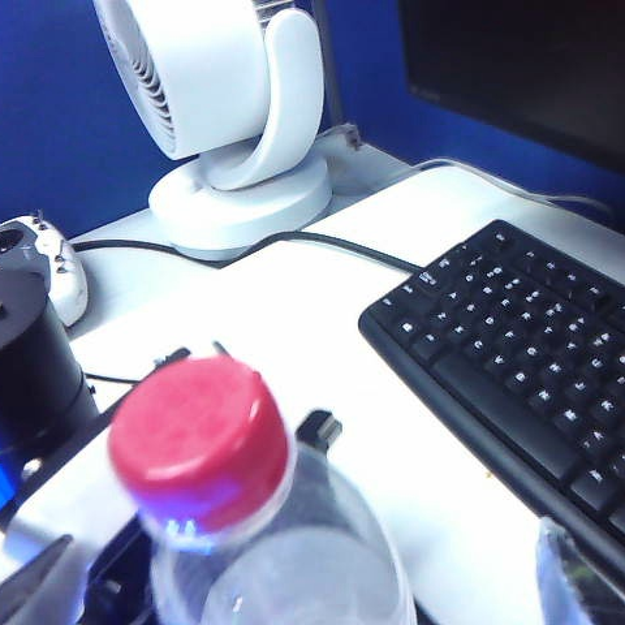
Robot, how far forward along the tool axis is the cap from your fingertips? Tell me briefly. 0.012 m or so.
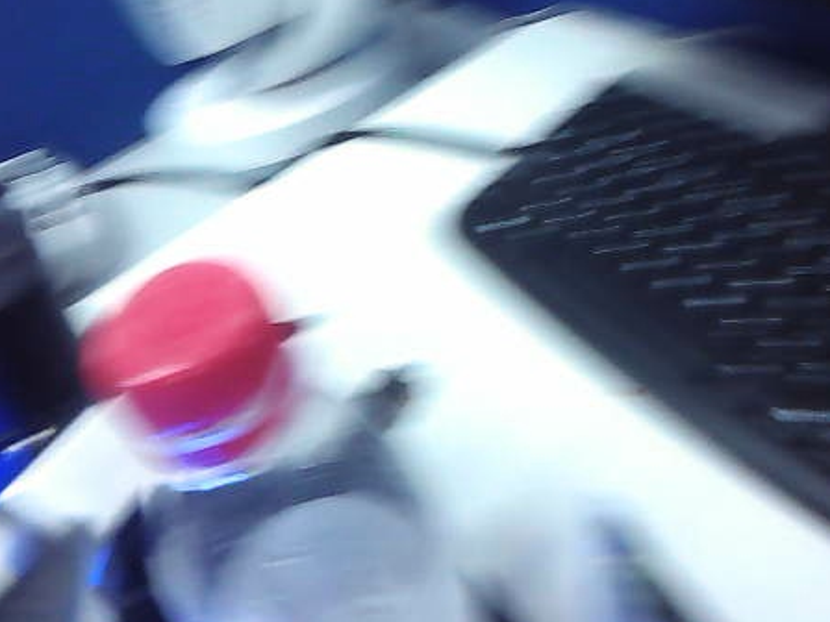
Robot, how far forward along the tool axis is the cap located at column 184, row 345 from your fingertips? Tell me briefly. 0.044 m or so.
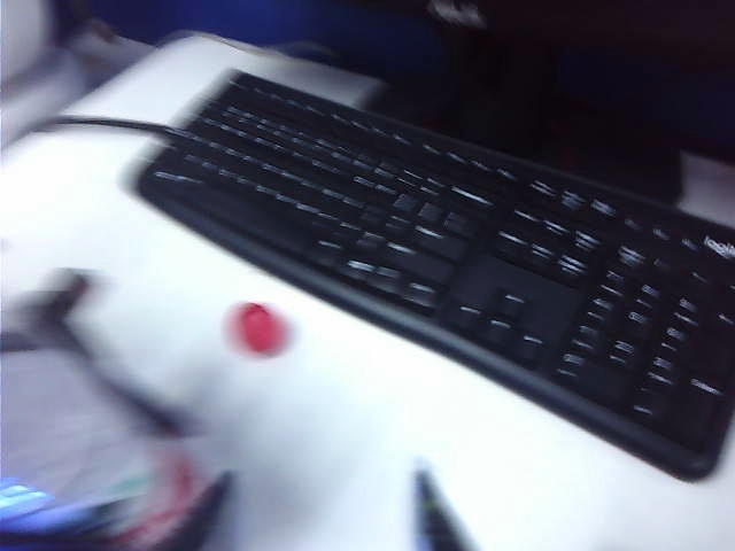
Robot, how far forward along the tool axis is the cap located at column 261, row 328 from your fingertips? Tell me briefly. 0.191 m or so.
